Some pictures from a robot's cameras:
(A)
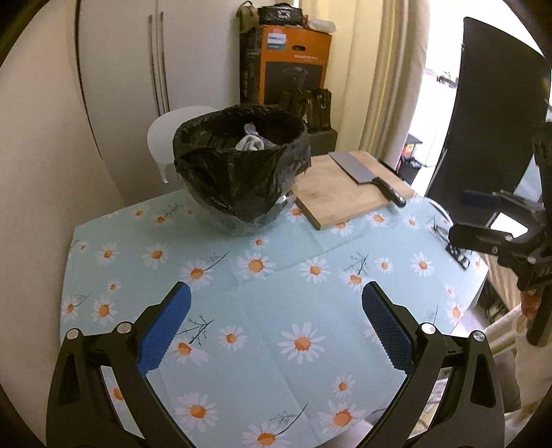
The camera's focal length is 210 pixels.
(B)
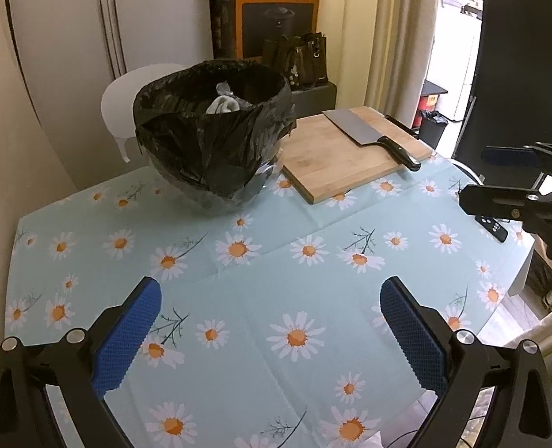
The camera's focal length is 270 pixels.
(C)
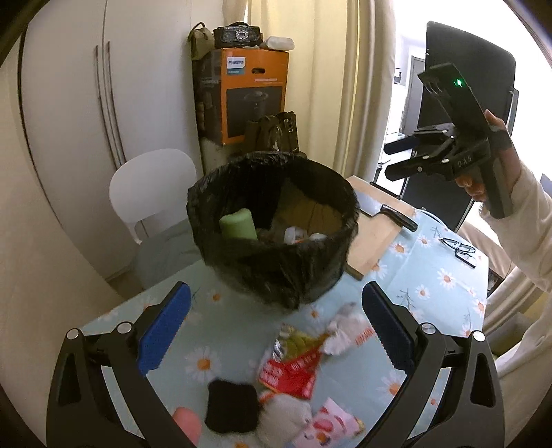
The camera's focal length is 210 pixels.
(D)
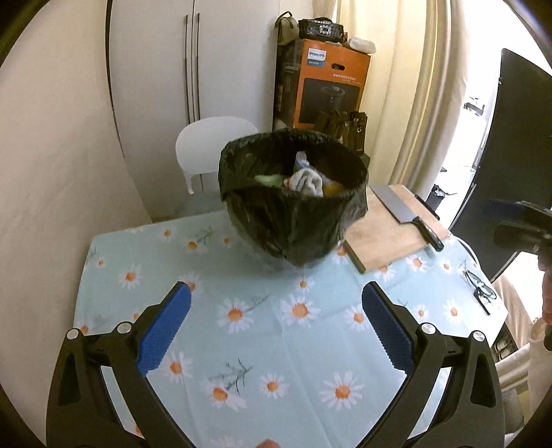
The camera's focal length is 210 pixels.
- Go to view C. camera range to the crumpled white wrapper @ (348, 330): 10 inches
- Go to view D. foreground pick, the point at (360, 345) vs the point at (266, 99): the point at (360, 345)
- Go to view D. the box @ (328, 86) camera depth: 37 inches
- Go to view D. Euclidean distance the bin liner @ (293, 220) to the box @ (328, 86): 41 inches
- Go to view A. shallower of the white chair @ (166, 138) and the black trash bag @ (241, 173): the black trash bag
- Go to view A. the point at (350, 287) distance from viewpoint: 13 inches
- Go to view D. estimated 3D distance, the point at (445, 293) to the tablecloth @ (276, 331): 15 inches
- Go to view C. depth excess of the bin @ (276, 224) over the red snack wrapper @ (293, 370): 8 inches
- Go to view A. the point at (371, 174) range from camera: 22 inches
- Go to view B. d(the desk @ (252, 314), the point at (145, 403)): 7 inches
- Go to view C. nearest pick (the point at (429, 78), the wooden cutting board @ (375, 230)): the point at (429, 78)
